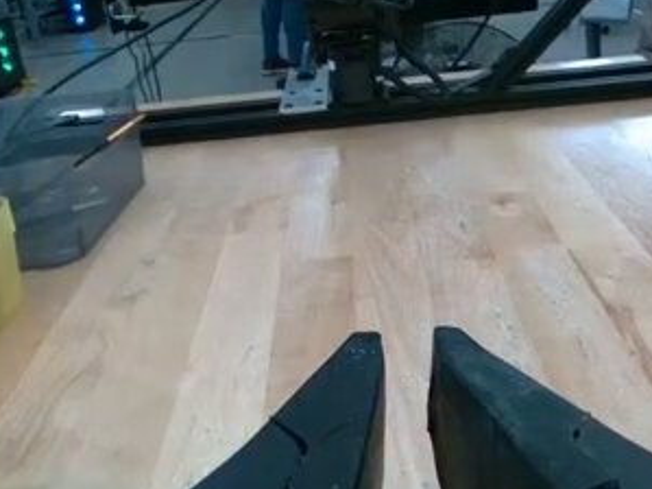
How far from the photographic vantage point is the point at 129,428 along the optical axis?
1.133 feet

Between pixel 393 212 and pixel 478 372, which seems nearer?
pixel 478 372

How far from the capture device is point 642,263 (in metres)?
0.431

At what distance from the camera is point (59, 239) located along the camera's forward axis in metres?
0.506

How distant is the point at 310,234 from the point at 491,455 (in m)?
0.441

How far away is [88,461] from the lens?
32.8 cm

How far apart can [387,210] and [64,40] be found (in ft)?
17.033

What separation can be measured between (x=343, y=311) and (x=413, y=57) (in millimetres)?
403

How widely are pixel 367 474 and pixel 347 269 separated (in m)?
0.391

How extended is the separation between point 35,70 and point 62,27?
0.619 metres

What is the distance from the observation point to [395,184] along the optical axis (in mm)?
581

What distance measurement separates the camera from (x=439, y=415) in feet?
0.320

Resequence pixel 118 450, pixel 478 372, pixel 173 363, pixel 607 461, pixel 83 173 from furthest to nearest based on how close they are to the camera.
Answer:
1. pixel 83 173
2. pixel 173 363
3. pixel 118 450
4. pixel 478 372
5. pixel 607 461

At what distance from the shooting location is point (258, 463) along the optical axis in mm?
66

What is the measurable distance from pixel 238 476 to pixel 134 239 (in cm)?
49.6

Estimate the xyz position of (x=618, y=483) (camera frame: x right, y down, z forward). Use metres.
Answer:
(0.025, 0.020, 0.060)

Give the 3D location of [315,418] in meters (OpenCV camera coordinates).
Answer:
(-0.001, 0.018, 0.075)

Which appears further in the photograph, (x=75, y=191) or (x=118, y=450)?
(x=75, y=191)

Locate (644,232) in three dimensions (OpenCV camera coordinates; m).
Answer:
(0.212, -0.008, 0.465)

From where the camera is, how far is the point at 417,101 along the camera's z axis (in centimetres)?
72.4

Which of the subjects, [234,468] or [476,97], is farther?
[476,97]

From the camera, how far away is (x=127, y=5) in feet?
3.940

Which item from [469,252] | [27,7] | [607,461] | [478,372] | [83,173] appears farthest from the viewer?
[27,7]
